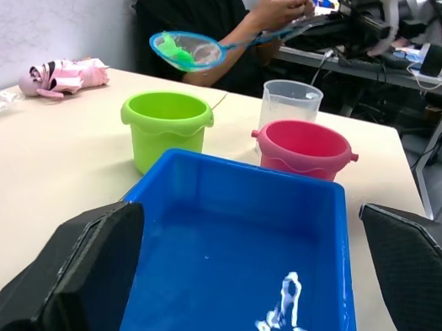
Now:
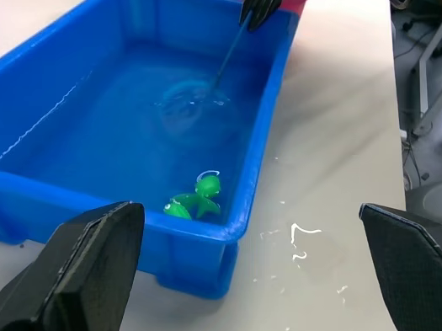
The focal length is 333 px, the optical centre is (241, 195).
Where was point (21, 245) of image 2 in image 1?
out of view
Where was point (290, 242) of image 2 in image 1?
out of view
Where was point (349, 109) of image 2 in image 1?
hidden
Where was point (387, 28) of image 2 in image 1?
[398, 158]
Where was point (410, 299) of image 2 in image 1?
on the gripper
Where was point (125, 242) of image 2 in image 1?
on the gripper
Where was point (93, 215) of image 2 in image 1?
on the gripper
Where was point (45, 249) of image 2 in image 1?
on the gripper
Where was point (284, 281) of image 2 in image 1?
out of view
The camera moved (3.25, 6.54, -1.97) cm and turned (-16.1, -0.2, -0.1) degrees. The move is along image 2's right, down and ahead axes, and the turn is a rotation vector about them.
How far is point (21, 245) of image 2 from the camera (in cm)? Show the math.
Match in image 1: out of view, so can't triangulate
Depth ≈ 22.6 cm
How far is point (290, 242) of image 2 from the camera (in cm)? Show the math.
Match in image 1: out of view, so can't triangulate
Depth ≈ 26.7 cm
